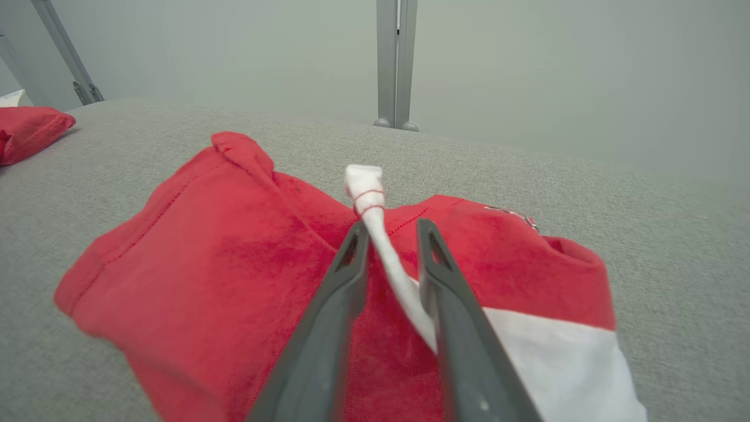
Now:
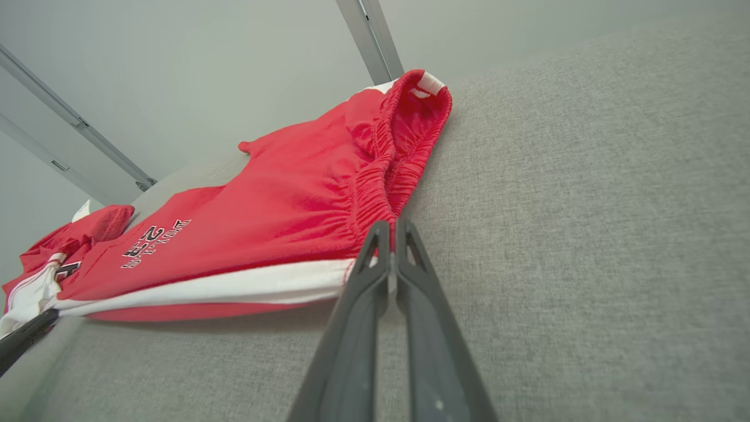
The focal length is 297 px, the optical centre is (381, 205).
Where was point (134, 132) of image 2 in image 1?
[97, 29]
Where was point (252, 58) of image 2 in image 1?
[266, 16]
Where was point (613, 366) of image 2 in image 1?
out of view
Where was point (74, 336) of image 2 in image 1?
out of view
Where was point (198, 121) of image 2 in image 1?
[177, 49]
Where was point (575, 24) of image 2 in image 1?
[568, 125]
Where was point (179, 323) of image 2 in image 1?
hidden
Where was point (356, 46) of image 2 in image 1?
[376, 55]
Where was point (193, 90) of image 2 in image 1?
[187, 17]
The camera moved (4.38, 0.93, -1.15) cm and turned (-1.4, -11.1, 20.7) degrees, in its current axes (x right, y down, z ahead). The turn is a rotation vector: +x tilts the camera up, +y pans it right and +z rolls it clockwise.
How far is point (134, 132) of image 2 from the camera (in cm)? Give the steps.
Match in image 1: (97, 29)
Lens distortion: too large to triangulate
Estimated depth ≈ 91.5 cm
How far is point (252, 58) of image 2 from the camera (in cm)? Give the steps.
Match in image 1: (266, 16)
Lens distortion: small
With the camera's turn undone = (266, 16) rotated by (1.4, 11.1, -20.7) degrees = (270, 60)
Disparity in x = 270 - 252 = 18 px
Pixels from centre = 270 - 381 = -111 px
Depth = (focal length * move right - pixels from centre * move ahead) / disparity = (297 * 4.38 - (-111) * (-1.15)) / 18 = (1300.86 - 127.65) / 18 = 1173.21 / 18 = 65.2 cm
